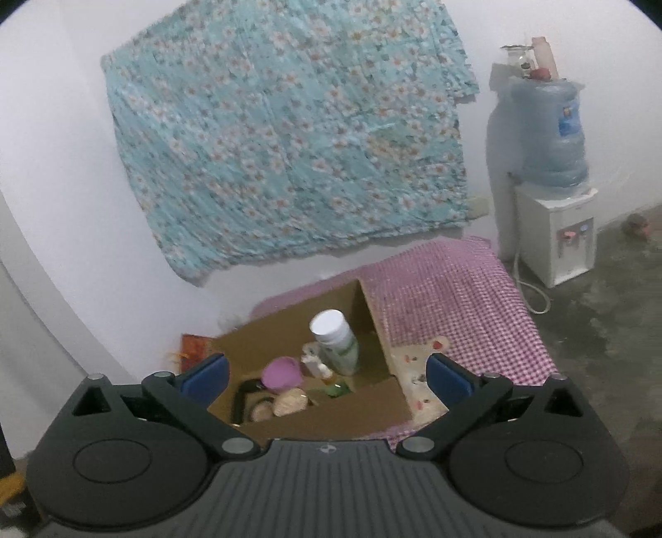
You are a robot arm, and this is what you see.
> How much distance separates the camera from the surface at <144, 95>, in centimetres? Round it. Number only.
79
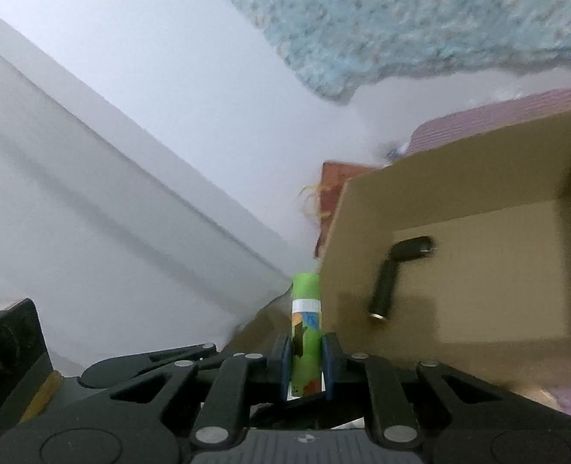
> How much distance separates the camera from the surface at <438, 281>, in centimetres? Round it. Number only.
33
